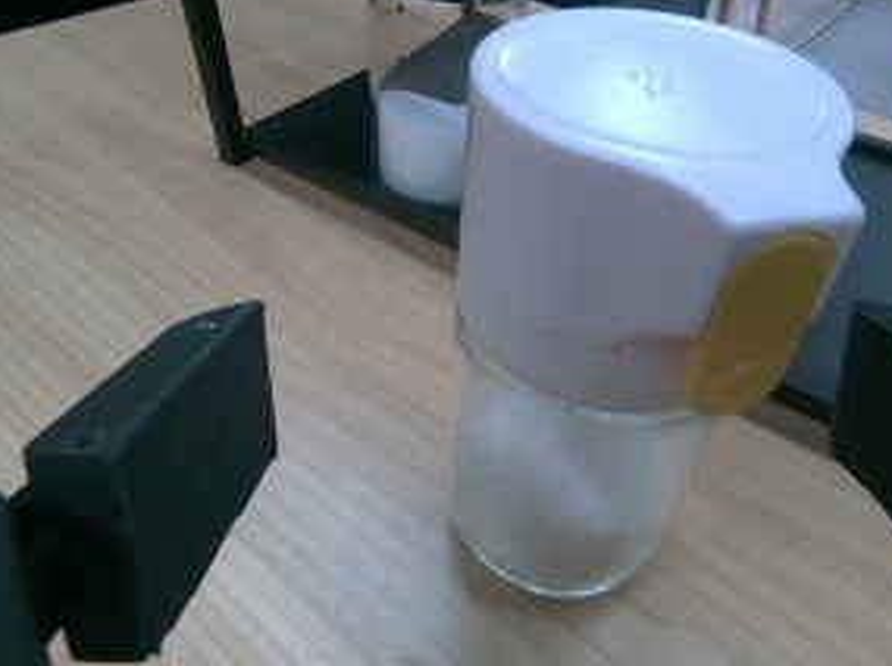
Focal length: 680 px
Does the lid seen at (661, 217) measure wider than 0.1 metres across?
No

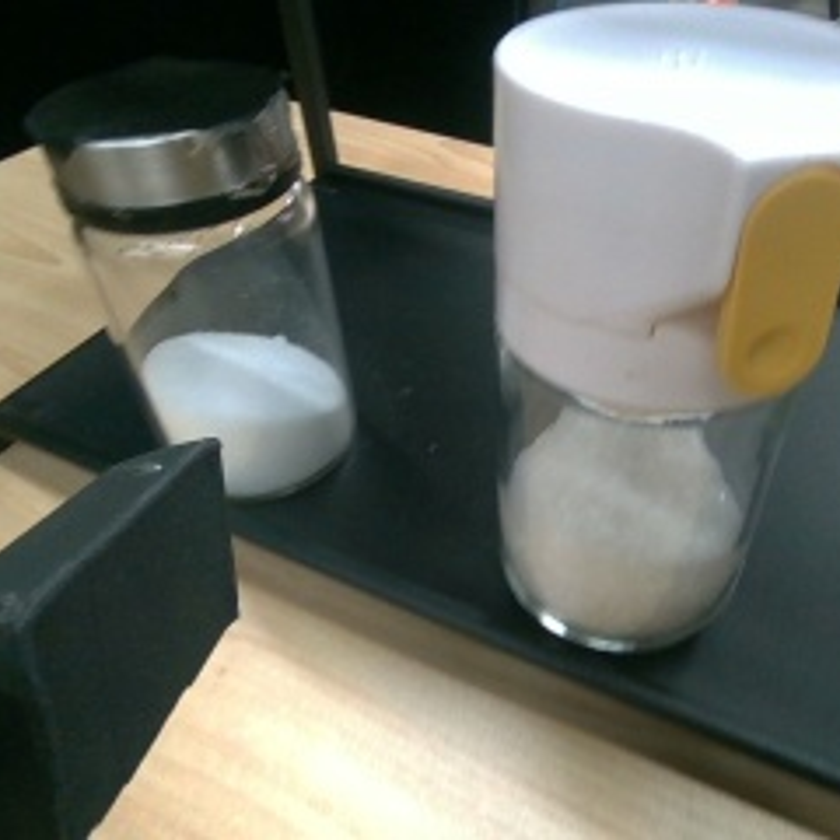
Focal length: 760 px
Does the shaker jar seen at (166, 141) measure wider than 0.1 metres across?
No

